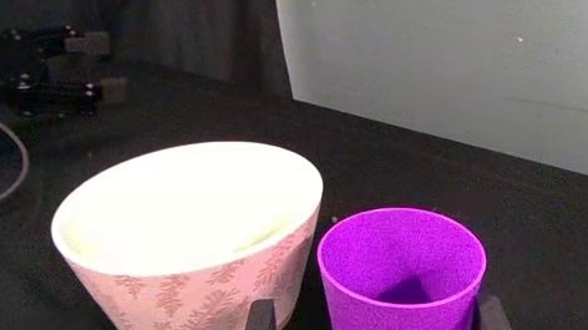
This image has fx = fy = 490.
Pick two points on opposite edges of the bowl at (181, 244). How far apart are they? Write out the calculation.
True size ≈ 11.6 cm
Opposite edges: (93, 297), (322, 187)
Size in the image = √((322 − 93)² + (297 − 187)²) = 254 px
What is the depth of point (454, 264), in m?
0.209
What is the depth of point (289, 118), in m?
0.559
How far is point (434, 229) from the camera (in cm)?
21.5
